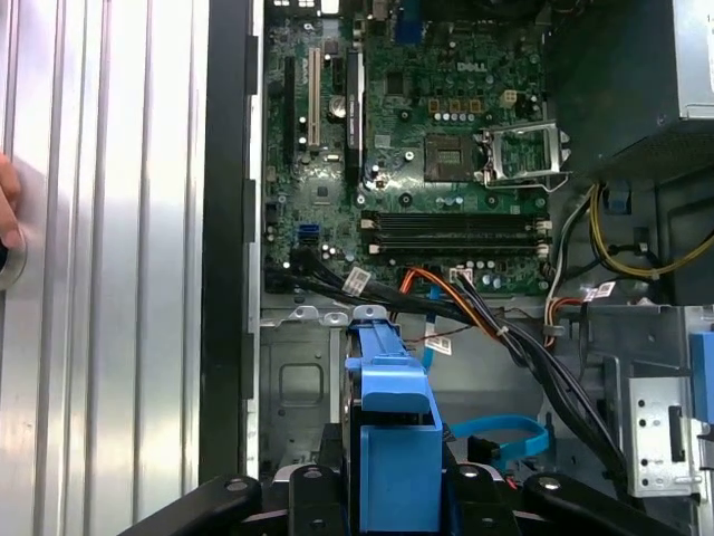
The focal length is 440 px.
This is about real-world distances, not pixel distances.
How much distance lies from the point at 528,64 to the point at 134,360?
1.420ft

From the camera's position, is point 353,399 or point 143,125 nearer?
point 353,399

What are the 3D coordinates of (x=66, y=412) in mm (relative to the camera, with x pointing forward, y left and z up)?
(370, 243, -118)

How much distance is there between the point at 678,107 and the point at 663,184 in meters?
0.174

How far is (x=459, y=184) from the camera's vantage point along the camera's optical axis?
38.3 cm

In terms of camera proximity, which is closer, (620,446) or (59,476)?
(620,446)

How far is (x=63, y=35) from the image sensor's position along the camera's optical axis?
1.302 feet

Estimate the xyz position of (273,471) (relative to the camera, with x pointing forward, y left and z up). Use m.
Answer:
(0.368, 0.067, -0.166)

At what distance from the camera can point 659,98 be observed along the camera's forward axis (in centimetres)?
26.1

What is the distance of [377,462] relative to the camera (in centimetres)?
11.3

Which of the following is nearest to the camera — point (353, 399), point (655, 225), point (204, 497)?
point (204, 497)

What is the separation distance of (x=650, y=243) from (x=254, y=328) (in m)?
0.367

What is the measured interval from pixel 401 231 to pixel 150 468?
0.290 meters

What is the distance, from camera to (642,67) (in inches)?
10.88

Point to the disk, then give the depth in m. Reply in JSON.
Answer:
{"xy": [391, 413], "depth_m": 0.117}

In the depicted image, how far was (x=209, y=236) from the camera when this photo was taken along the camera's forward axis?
21.2 cm

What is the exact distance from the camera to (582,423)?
0.264m

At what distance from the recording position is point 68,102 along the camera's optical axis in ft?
1.285
